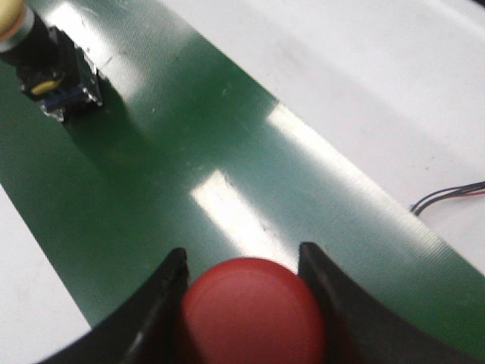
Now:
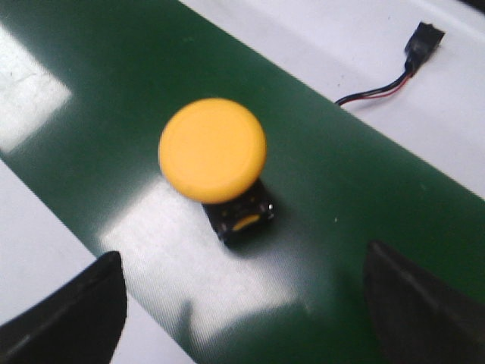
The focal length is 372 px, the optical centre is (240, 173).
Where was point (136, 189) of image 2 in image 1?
hidden
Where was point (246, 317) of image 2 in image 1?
out of view
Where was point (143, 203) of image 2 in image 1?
hidden
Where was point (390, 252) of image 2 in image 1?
on the gripper
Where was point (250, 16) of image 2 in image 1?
[325, 74]
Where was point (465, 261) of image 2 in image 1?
out of view
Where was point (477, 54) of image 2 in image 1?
out of view
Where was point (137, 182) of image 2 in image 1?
hidden
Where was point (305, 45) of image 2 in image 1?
[388, 114]
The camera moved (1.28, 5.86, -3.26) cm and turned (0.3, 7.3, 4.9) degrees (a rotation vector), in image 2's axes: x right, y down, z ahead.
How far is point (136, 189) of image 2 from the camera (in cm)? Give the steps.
In image 1: hidden, so can't triangulate
Estimated depth ≈ 20.4 cm
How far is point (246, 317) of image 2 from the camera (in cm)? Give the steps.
In image 1: out of view, so can't triangulate
Estimated depth ≈ 17.7 cm
